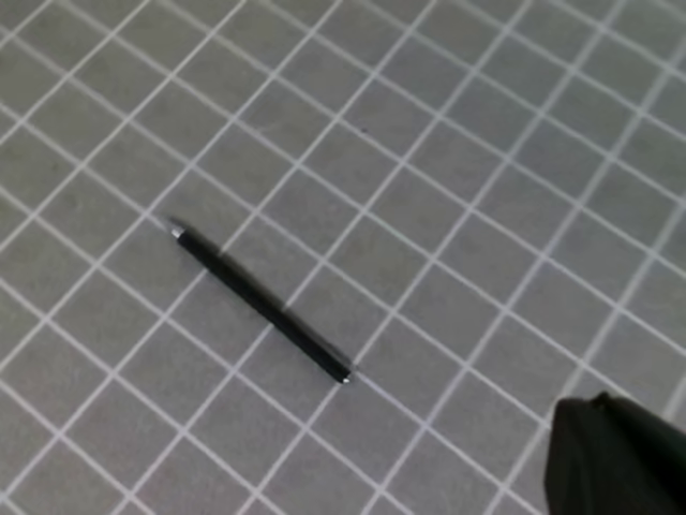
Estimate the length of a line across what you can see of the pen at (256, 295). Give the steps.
Physical size ≈ 14.2 cm
Endpoints: (165, 217), (352, 378)
Size in the image = √((352 - 165)² + (378 - 217)²) = 247 px
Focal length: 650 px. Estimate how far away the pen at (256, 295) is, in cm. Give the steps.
Depth = focal length × physical size / size in the image = 650 × 14.2 / 247 = 37.4 cm
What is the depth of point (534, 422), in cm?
36.3
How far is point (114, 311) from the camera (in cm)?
35.9
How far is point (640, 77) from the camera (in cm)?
44.8
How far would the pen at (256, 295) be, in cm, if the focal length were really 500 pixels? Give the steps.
Depth = focal length × physical size / size in the image = 500 × 14.2 / 247 = 28.7 cm
